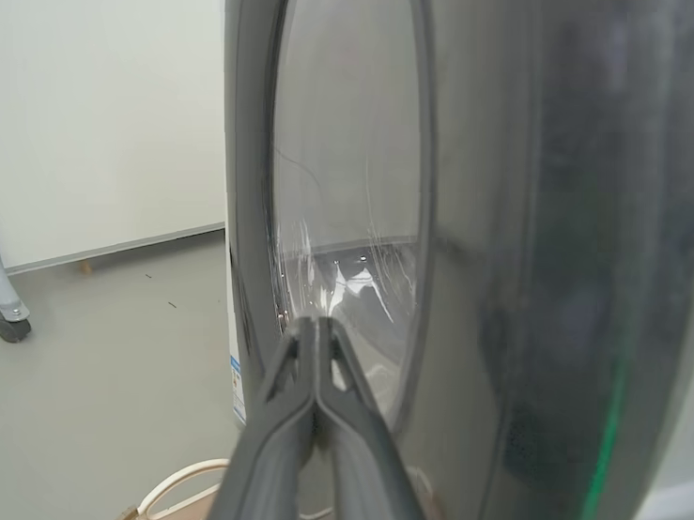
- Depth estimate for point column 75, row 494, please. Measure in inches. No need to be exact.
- From where the picture was taken, point column 75, row 494 is about 22 inches away.
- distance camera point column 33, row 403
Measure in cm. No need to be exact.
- The depth of point column 33, row 403 is 71 centimeters.
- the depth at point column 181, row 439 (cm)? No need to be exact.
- In this image, the depth of point column 181, row 439 is roughly 67 centimeters.
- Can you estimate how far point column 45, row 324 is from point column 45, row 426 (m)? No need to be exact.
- The straight-line distance between point column 45, row 426 and point column 45, row 324 is 0.35 meters.
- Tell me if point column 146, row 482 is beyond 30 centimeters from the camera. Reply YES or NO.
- YES
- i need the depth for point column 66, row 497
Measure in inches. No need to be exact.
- Measured from the camera, point column 66, row 497 is 21 inches away.
